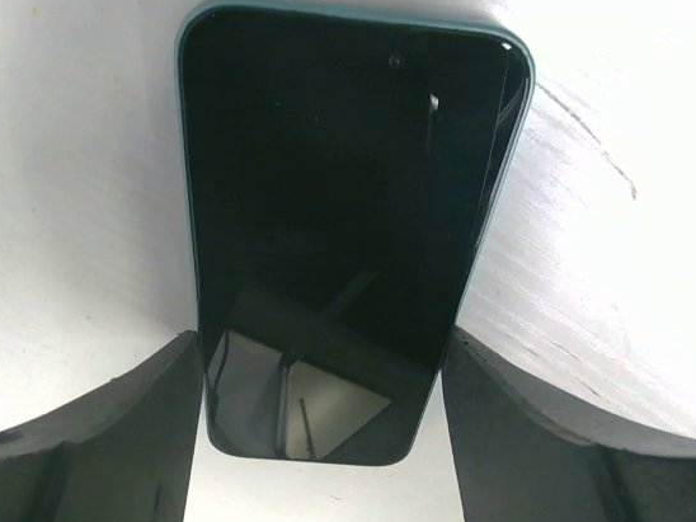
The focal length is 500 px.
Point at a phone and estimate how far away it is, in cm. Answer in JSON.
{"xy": [349, 137], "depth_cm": 10.8}
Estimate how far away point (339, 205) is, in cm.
11.7
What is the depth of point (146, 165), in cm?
12.0
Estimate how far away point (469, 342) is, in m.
0.125
